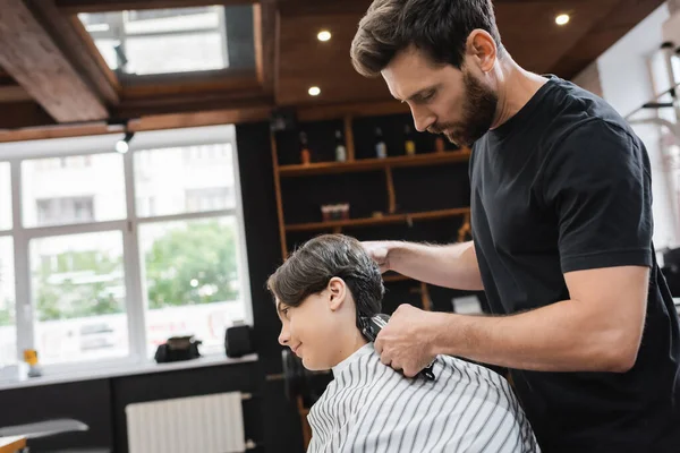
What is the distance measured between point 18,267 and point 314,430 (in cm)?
523

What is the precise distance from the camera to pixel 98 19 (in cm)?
383

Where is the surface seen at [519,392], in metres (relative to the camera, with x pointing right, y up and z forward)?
(0.38, -0.35, 1.28)

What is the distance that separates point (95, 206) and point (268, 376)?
2352mm

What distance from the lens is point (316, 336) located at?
135cm

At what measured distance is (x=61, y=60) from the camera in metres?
3.87

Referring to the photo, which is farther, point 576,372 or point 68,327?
point 68,327

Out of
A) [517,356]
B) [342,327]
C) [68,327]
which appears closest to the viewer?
[517,356]

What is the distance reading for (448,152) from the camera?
5473 mm

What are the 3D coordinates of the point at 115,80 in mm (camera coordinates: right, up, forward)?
(-1757, 1138, 4750)

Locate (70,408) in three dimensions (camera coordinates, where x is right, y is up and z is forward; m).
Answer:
(-2.25, -1.52, 5.07)

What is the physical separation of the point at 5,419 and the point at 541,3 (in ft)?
17.0

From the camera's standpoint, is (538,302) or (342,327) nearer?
(538,302)

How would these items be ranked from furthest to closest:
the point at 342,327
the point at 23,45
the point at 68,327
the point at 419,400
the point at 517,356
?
the point at 68,327 → the point at 23,45 → the point at 342,327 → the point at 419,400 → the point at 517,356

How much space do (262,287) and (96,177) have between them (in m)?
2.01

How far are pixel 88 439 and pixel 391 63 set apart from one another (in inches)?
195

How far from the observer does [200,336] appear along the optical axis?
5.77 meters

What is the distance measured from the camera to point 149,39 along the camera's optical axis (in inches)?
168

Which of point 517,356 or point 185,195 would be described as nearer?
point 517,356

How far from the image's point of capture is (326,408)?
1.27m

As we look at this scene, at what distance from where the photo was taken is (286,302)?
1.38 metres

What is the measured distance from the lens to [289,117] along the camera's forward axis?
5.20 metres

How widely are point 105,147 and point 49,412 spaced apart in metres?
2.46
